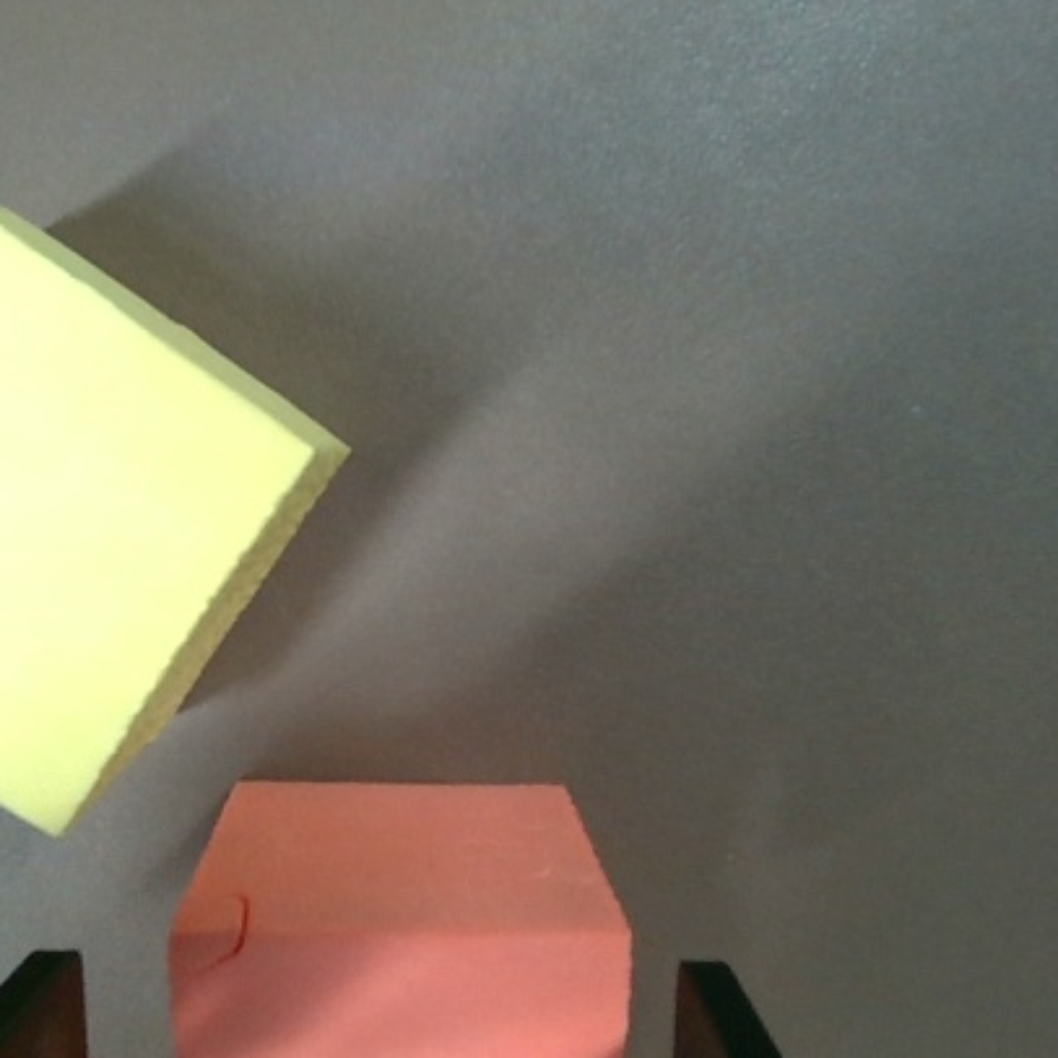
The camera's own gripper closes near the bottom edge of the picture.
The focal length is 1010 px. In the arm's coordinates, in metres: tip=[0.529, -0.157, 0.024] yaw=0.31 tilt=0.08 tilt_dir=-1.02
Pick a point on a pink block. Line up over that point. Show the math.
Pink block: at (399, 957)
Spot straight below the gripper: (381, 1013)
Offset right in the image ≈ 0.004 m
Offset up in the image ≈ 0.023 m
Image right, in the arm's axes = (cos(yaw), sin(yaw)) = (cos(0.31), sin(0.31)) = (0.952, 0.305)
Image up, in the arm's axes = (-sin(yaw), cos(yaw)) = (-0.305, 0.952)
Move = offset right × image right + offset up × image up = 0.004 × (0.952, 0.305) + 0.023 × (-0.305, 0.952) = (-0.003, 0.023) m
New position = tip + move = (0.529, -0.157) + (-0.003, 0.023) = (0.526, -0.134) m
Length of the move = √((-0.003)² + 0.023²) = 0.023 m
Lined up before moving (within 0.02 m)? 0.023 ≥ 0.02, so no
